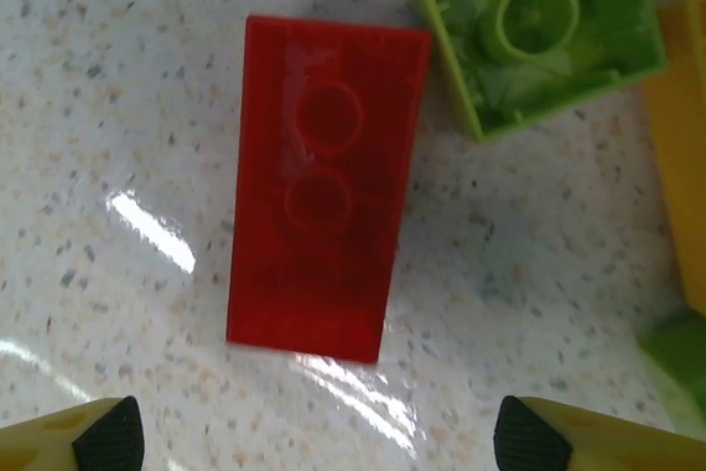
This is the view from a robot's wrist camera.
(1) What lateral offset do the fingertips have to make up to be aligned with the green brick at (545, 25)?
1) left: 1.5 inches
2) right: 1.5 inches
Solution: 2) right: 1.5 inches
(2) Report the distance the green brick at (545, 25) lies ahead of the fingertips along the gripper's heading.
1) 0.2 inches
2) 0.4 inches
3) 1.8 inches
4) 0.9 inches
Solution: 4) 0.9 inches
